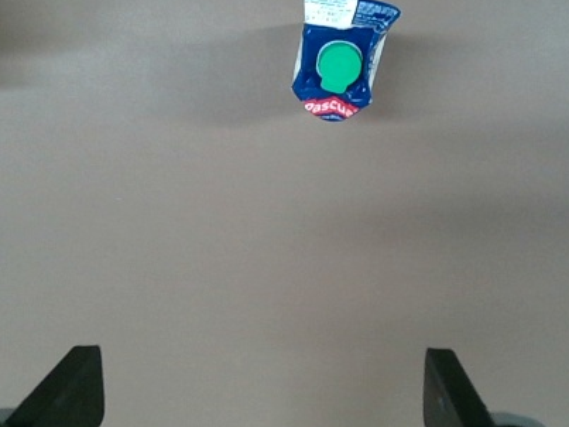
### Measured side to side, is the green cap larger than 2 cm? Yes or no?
yes

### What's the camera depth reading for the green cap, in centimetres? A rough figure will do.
approx. 39 cm

